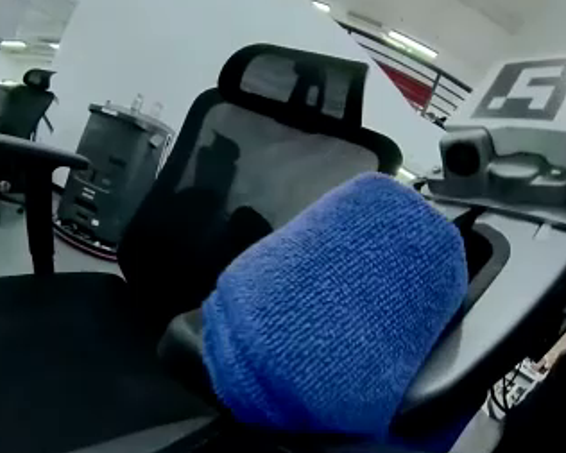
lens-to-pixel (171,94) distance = 237 centimeters
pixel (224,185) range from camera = 60 centimeters
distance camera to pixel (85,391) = 29 centimeters
